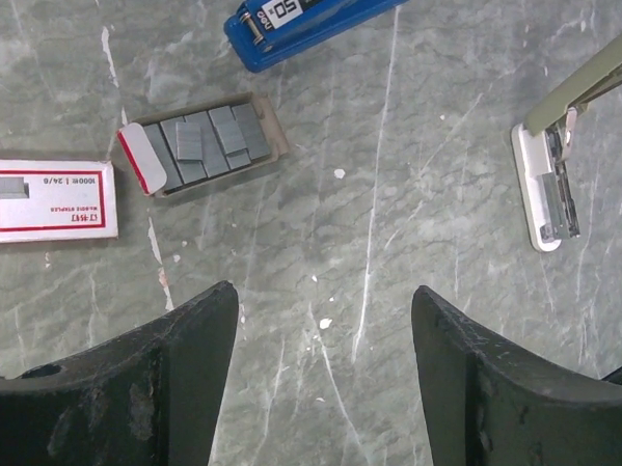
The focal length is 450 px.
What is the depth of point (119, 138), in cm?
21.8
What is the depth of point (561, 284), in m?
0.383
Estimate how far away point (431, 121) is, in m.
0.324
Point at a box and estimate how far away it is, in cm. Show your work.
Pixel: (1, 199)
Endpoints: (20, 160), (25, 241)
Apparent span = √((25 − 20)² + (241 − 160)²) = 81 px
True span ≈ 3.6 cm
Depth = focal length × true span / apparent span = 450 × 3.6 / 81 = 20.0 cm
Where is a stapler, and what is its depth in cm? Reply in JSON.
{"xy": [542, 135], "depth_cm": 34.0}
